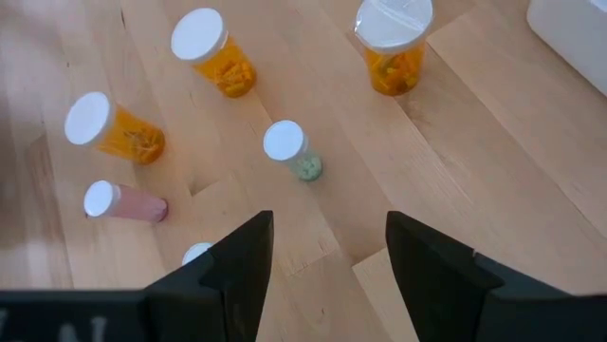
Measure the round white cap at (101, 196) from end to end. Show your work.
Actual span ~ 2.5 cm
Endpoints: (101, 180), (101, 215)
Span in pixels = 215 - 180 = 35 px
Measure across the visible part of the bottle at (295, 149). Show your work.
Actual span ~ 2.1 cm
Endpoints: (283, 162), (307, 138)
Span in pixels = sqrt((307 - 283)**2 + (162 - 138)**2) = 34 px
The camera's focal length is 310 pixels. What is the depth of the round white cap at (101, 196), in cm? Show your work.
Distance = focal length * actual span / span in pixels = 310 * 2.5 / 35 = 22.1 cm
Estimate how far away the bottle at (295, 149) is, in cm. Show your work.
Distance = focal length * actual span / span in pixels = 310 * 2.1 / 34 = 19.1 cm
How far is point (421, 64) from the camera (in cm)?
22.4
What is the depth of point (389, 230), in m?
0.10
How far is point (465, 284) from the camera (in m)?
0.06
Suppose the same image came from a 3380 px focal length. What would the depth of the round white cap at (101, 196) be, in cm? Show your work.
Distance = focal length * actual span / span in pixels = 3380 * 2.5 / 35 = 241.4 cm
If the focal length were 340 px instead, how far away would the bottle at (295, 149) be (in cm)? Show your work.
Distance = focal length * actual span / span in pixels = 340 * 2.1 / 34 = 21.0 cm
